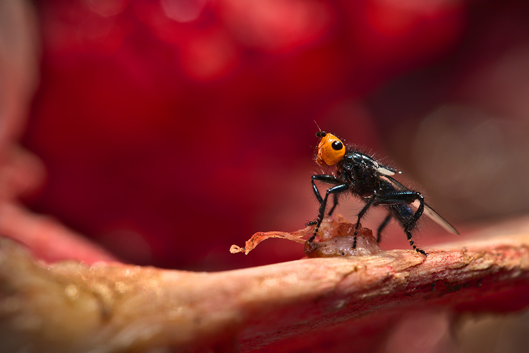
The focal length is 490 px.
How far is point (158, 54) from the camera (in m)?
0.039
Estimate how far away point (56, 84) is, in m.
0.040
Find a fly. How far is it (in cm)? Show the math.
Pixel: (369, 189)
Endpoints: (316, 157), (457, 234)
Apparent size = √((457 − 316)² + (234 − 157)²) = 161 px
Physical size ≈ 1.1 cm
Distance from the camera = focal length × physical size / apparent size = 490 × 1.1 / 161 = 3.3 cm
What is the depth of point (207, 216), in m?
0.044
